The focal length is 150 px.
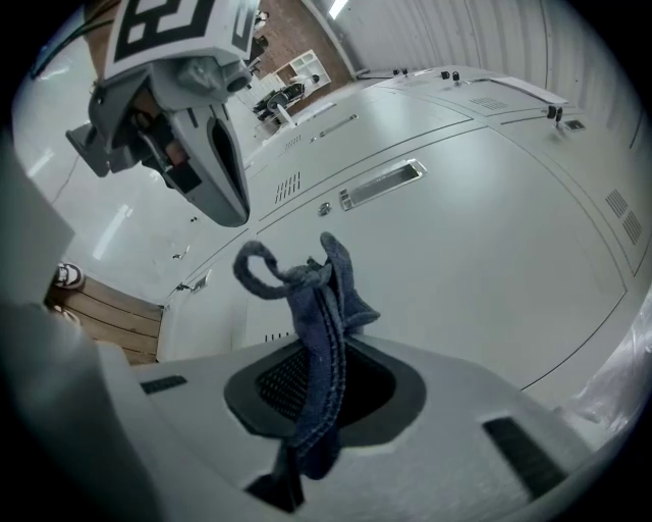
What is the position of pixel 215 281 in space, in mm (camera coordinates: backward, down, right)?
(-284, 55, -239)

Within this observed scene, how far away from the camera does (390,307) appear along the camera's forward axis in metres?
0.110

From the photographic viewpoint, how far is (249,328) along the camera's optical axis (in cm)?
17.6

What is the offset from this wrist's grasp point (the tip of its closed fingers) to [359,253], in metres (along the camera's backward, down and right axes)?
(-0.038, -0.056, 0.037)

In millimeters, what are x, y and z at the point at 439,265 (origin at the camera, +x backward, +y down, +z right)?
(-103, 7, 87)

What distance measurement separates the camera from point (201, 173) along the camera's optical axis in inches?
2.97

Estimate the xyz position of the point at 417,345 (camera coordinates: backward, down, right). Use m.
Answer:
(-0.089, 0.062, 0.063)

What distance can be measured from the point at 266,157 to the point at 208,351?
0.638 metres

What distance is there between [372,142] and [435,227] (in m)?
0.195

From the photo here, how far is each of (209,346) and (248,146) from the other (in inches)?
108.31

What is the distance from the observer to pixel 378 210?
0.505 ft

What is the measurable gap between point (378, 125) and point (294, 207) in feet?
0.746

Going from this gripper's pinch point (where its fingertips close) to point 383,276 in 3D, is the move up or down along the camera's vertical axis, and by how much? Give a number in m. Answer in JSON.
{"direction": "up", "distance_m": 0.036}

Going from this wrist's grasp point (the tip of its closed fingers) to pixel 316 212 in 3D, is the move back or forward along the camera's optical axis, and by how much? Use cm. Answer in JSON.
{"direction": "forward", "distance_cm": 9.7}

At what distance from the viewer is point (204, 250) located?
425 millimetres

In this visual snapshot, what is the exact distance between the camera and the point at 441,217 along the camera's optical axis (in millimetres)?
116

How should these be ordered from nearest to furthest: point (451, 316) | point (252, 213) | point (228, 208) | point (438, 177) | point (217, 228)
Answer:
point (451, 316), point (228, 208), point (438, 177), point (252, 213), point (217, 228)

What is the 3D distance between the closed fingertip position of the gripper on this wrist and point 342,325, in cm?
2.2

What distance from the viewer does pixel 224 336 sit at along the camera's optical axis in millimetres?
196

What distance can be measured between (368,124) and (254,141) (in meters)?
2.877

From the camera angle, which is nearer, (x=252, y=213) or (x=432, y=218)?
(x=432, y=218)

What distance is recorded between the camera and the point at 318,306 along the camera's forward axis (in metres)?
0.095

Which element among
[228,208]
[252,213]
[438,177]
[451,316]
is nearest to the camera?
[451,316]

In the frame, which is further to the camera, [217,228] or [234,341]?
[217,228]

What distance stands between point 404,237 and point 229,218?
0.155 m

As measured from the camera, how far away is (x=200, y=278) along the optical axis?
1.142 ft

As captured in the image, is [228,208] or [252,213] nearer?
[228,208]
